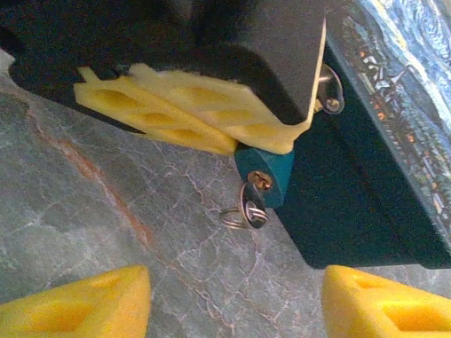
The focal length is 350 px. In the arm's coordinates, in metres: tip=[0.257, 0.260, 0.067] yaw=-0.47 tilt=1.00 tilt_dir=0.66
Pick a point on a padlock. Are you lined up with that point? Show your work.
Padlock: pixel (263, 175)
Spot straight below the gripper: (162, 287)
Gap right in the image ≈ 0.007 m
Gap up in the image ≈ 0.030 m
Image right, in the arm's axes = (cos(yaw), sin(yaw)) = (cos(-0.47), sin(-0.47)) = (0.892, -0.453)
Image up, in the arm's axes = (-sin(yaw), cos(yaw)) = (0.453, 0.892)
Move = gap right * image right + gap up * image up = 0.007 * (0.892, -0.453) + 0.030 * (0.453, 0.892) = (0.020, 0.024) m
Target = tip + move = (0.257, 0.260) + (0.020, 0.024) = (0.277, 0.284) m
Distance to move = sqrt(0.020^2 + 0.024^2) = 0.031 m
Lined up (within 0.02 m)? 0.031 >= 0.02, so no
